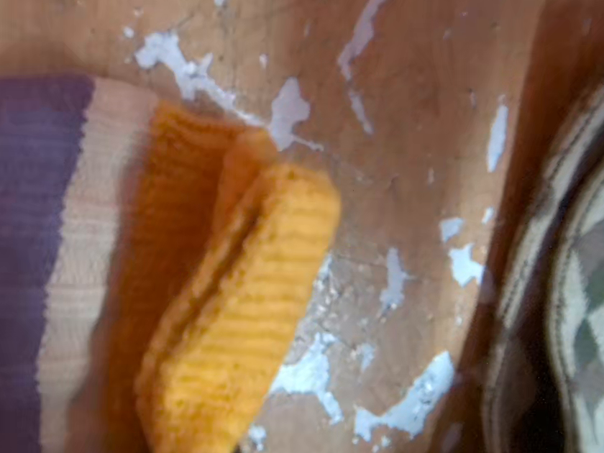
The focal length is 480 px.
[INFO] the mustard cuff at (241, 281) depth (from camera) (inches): 3
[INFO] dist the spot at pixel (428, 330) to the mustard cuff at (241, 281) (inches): 3
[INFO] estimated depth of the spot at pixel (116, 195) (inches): 3
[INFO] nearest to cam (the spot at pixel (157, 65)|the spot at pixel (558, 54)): spot at pixel (157, 65)
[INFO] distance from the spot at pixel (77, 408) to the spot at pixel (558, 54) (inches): 5
